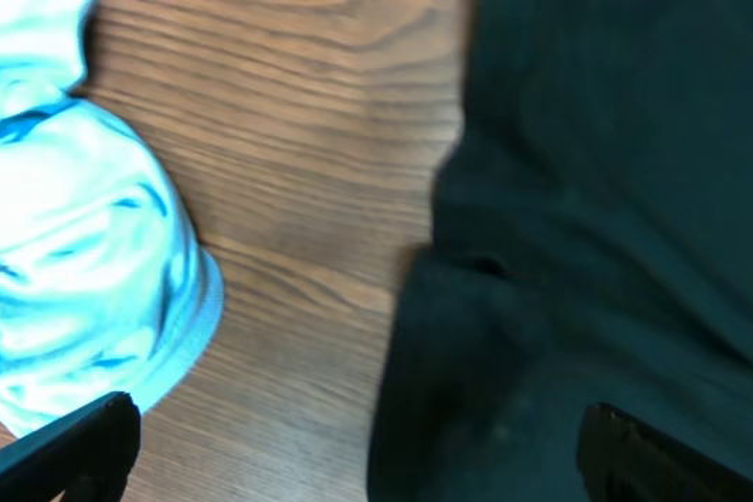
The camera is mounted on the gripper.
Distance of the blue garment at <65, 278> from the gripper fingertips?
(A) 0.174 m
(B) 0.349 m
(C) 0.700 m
A
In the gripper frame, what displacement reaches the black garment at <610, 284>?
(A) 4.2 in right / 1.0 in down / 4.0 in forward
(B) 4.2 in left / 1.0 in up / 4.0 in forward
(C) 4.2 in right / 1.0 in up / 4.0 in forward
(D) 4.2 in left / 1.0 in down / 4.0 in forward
A
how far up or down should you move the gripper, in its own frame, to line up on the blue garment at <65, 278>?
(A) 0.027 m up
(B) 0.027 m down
B
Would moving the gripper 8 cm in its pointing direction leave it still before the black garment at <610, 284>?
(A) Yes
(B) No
A
